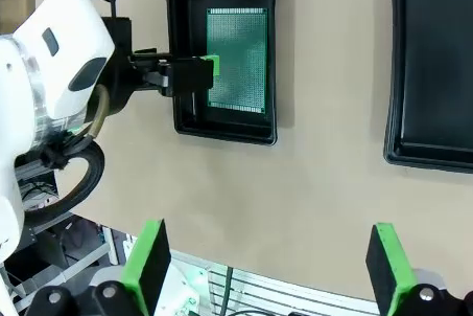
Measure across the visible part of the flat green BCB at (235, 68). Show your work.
Real size ≈ 12.0 cm
Opposite edges: (235, 109), (237, 8)
Size in the image = √((237 − 235)² + (109 − 8)²) = 101 px
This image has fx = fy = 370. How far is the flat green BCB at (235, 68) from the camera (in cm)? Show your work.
Depth = focal length × real size / size in the image = 370 × 12.0 / 101 = 44.0 cm
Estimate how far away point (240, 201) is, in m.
0.477
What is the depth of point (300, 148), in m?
0.425
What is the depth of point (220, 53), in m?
0.438
